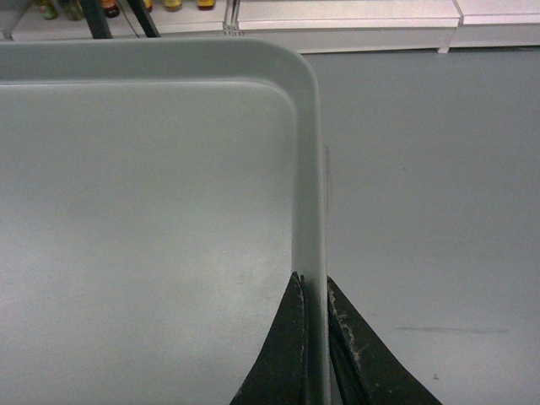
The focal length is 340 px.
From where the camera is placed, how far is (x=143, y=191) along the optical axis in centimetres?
12.5

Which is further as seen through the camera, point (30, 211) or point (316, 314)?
point (30, 211)

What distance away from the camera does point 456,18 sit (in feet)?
4.358

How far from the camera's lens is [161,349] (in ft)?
0.320

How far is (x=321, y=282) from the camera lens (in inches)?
3.63

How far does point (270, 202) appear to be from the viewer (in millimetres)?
120

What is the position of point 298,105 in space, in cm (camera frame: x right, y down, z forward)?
(0.9, -4.2, 13.8)

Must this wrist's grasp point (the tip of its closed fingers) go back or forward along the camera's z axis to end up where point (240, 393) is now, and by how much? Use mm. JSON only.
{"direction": "back", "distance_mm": 39}

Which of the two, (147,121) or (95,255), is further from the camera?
(147,121)

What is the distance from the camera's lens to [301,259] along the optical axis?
3.87 inches

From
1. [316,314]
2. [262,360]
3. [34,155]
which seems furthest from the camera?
[34,155]

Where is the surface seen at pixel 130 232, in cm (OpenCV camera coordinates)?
(-5.0, 0.8, 11.6)

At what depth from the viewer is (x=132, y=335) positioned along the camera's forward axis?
0.099m

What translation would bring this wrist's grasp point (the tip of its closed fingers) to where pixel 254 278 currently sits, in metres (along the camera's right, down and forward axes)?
(-0.016, -0.001, 0.004)

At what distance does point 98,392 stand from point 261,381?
0.058 m

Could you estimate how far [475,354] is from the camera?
811 mm

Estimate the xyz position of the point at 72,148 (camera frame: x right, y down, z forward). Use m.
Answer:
(-0.082, -0.024, 0.136)

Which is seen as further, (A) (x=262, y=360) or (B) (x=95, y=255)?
(B) (x=95, y=255)

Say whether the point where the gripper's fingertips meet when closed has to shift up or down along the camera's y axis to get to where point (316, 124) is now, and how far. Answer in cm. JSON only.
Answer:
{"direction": "up", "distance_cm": 5.2}

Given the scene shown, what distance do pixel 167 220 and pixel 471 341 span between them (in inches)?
36.85

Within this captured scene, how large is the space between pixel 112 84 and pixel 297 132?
0.285 feet

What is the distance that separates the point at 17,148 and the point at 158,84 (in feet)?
0.205

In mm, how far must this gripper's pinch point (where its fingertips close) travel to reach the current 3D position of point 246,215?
32

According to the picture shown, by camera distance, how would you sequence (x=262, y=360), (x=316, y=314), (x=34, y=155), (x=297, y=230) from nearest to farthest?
(x=262, y=360)
(x=316, y=314)
(x=297, y=230)
(x=34, y=155)

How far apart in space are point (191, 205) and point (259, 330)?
5.0 cm

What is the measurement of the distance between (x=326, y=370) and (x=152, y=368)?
0.163ft

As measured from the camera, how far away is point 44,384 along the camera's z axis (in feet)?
0.306
